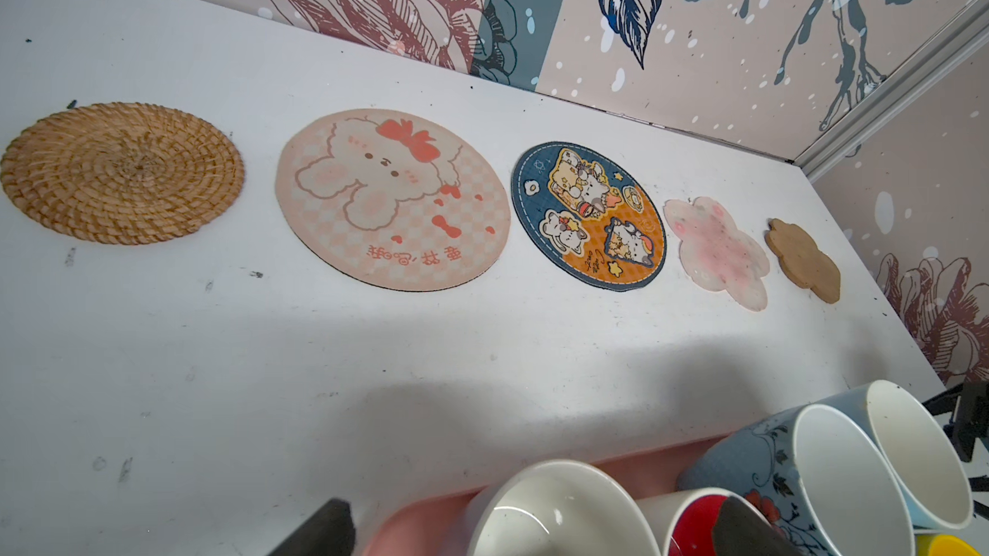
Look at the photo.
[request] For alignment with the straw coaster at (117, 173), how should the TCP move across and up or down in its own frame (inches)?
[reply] left by 9.9 inches, up by 1.9 inches
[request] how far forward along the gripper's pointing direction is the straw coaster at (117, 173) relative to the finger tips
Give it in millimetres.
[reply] ~173 millimetres
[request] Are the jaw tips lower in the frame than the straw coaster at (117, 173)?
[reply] yes
